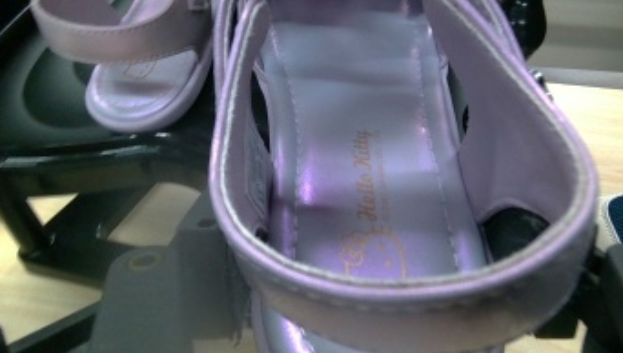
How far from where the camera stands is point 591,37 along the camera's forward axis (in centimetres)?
129.8

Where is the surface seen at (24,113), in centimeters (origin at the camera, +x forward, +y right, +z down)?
(21.3, -15.0, -3.3)

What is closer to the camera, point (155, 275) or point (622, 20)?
point (155, 275)

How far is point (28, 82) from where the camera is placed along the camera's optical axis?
0.224 metres

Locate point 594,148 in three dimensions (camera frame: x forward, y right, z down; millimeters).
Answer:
(350, 262, -26)

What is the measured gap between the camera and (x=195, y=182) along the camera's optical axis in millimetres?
178

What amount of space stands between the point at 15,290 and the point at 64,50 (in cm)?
17.9

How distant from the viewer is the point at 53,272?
9.94 inches

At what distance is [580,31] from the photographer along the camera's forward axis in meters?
1.295

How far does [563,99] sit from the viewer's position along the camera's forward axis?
0.421 m

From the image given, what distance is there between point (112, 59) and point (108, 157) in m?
0.046

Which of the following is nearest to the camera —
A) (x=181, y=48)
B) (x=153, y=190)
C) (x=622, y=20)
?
(x=181, y=48)

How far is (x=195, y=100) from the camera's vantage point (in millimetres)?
186

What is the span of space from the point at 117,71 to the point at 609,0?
157.7 centimetres

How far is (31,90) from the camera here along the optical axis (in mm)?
221

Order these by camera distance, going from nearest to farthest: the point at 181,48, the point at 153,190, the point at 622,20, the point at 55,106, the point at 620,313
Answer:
the point at 620,313 → the point at 181,48 → the point at 55,106 → the point at 153,190 → the point at 622,20

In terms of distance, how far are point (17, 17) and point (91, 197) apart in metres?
0.126

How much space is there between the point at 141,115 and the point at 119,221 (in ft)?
0.461

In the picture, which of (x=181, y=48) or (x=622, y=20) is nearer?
(x=181, y=48)

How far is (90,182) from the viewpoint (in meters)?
0.181

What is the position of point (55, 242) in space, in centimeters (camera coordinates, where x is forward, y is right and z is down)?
(26.4, -16.5, 4.3)

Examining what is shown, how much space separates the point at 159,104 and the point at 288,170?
10.5 centimetres

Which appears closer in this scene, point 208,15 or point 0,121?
point 208,15
